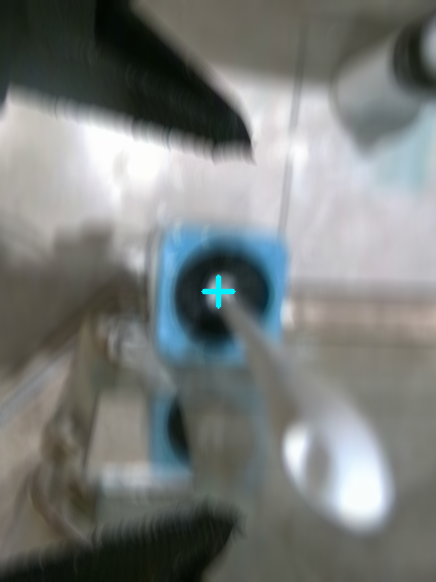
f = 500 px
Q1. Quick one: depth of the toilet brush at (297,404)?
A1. Around 0.150 m

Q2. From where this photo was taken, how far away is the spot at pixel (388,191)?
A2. Around 0.575 m

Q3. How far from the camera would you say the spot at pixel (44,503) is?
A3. Around 0.211 m

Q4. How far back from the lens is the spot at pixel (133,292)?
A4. Around 0.521 m

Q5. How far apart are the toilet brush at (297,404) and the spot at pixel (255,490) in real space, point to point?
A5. Around 0.502 m

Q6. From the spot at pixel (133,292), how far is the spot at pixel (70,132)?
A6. Around 0.178 m

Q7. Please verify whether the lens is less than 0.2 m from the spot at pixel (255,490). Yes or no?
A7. No

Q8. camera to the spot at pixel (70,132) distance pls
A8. Around 0.506 m

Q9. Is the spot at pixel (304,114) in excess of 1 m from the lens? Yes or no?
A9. No

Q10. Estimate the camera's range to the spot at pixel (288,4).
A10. Around 0.510 m

